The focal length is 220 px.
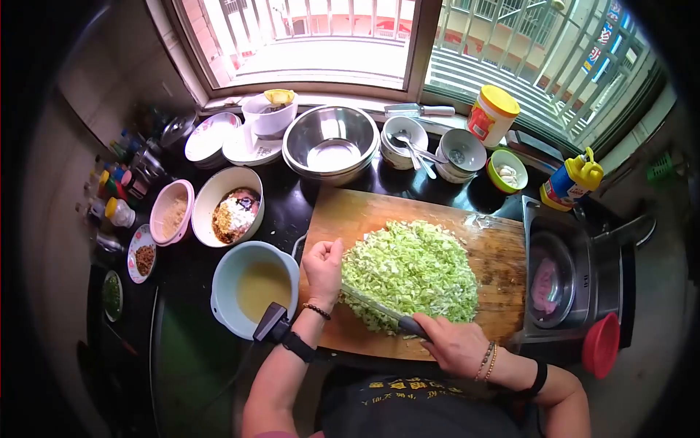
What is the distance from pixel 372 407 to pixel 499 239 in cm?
46.4

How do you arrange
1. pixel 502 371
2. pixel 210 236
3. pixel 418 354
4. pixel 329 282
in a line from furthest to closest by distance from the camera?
pixel 210 236
pixel 418 354
pixel 329 282
pixel 502 371

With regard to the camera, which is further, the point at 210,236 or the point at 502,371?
the point at 210,236

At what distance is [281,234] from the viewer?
1.665 ft

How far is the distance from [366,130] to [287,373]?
50.4 cm

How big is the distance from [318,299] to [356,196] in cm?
27.7

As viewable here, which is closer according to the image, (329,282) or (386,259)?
(329,282)

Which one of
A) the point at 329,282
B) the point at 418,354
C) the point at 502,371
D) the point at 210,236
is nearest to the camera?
the point at 502,371

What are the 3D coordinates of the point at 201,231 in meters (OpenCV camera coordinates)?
(-0.388, 0.006, 0.435)

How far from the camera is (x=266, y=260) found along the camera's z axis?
17.90 inches

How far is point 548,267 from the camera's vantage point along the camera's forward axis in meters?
0.627

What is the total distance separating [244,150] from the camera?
50.1 centimetres

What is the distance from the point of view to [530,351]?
39.1 cm

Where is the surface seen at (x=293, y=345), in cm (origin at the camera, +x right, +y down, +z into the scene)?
(-9.6, 16.2, 27.2)

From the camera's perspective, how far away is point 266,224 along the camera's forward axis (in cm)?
50.6

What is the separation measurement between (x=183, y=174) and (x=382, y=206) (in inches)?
30.06

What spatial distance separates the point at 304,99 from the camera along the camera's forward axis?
19.41 inches

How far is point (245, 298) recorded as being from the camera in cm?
45.3

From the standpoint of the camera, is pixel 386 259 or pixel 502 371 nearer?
pixel 502 371

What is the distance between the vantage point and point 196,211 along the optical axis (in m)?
0.438

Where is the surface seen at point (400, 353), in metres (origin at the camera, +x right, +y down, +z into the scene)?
(0.077, 0.250, 0.399)

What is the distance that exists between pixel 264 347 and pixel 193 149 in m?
0.601

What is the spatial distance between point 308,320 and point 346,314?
0.141 metres
